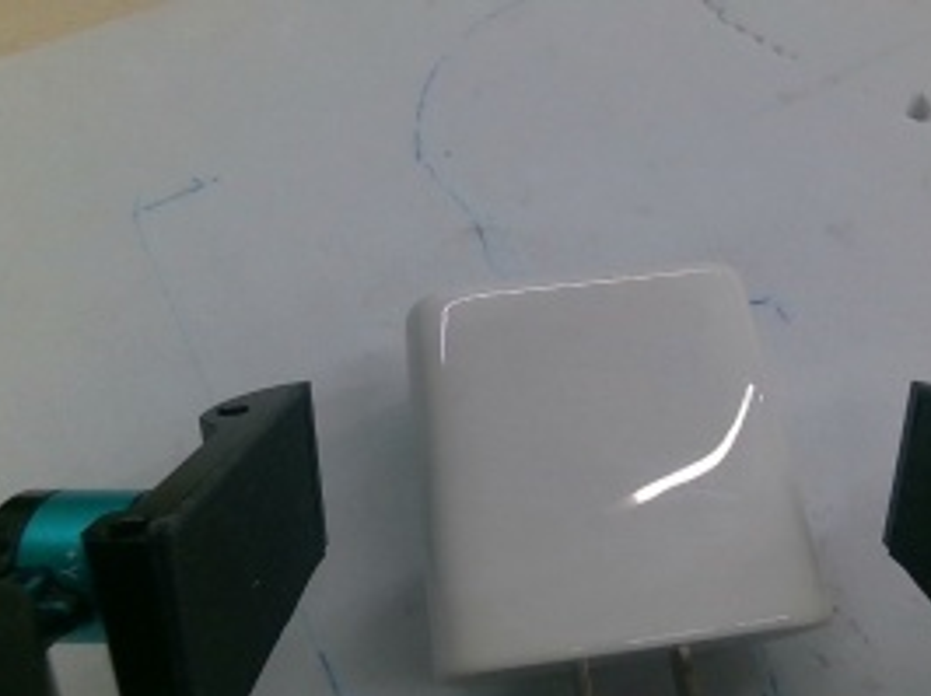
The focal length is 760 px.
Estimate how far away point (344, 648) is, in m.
0.109
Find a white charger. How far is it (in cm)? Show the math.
Pixel: (624, 547)
Opposite edges: (431, 556), (803, 517)
Size in the image = sqrt((803 - 431)**2 + (556 - 517)**2) = 374 px
Actual size ~ 4.5 cm
Distance = focal length * actual size / size in the image = 760 * 4.5 / 374 = 9.1 cm
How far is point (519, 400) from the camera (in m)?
0.097
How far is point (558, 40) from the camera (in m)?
0.155
